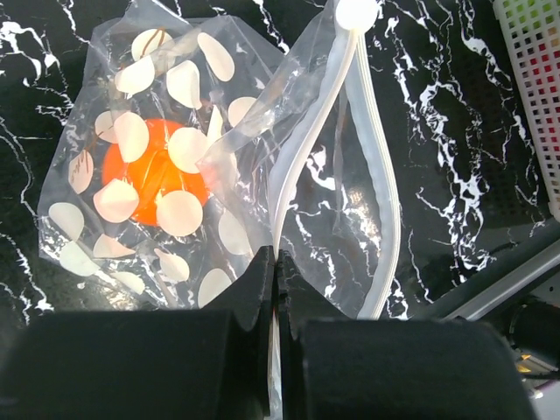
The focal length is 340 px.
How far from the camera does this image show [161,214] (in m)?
0.26

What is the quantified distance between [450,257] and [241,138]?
270 mm

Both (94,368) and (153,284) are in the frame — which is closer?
(94,368)

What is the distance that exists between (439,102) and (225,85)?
0.733 ft

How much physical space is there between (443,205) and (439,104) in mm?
106

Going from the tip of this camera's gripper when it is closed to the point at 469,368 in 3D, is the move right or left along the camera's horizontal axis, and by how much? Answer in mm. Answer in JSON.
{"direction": "right", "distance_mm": 19}

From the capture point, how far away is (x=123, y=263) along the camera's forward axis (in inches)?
10.57

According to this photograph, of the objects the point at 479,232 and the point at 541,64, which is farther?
the point at 479,232

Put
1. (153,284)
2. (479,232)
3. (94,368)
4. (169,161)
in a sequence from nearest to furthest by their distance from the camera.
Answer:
(94,368)
(169,161)
(153,284)
(479,232)

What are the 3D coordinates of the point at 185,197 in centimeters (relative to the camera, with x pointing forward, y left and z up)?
(25.7, 7.3, 1.2)

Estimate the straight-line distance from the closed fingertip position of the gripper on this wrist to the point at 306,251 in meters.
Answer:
0.17

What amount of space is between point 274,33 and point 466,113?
0.22 metres

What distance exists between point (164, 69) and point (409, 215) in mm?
269

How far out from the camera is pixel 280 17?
11.81 inches

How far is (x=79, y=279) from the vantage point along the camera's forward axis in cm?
27.5

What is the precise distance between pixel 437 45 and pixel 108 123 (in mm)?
321

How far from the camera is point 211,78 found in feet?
0.90

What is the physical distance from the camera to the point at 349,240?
332mm

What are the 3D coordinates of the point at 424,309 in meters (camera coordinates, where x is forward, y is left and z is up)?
(0.374, -0.158, -0.106)

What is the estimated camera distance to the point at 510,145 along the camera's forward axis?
0.39m

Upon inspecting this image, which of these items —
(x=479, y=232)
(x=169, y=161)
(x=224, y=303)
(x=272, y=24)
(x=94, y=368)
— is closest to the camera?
(x=94, y=368)

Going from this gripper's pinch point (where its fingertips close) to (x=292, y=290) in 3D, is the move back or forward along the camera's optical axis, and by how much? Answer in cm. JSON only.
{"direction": "back", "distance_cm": 5.6}

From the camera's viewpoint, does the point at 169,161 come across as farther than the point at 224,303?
Yes

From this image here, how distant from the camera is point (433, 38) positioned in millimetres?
344

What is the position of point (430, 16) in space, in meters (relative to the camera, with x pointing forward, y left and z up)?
(0.341, -0.150, 0.199)

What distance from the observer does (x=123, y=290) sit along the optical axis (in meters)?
0.28

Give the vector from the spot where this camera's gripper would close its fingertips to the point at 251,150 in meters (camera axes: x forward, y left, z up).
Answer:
(0.100, 0.020, 0.065)
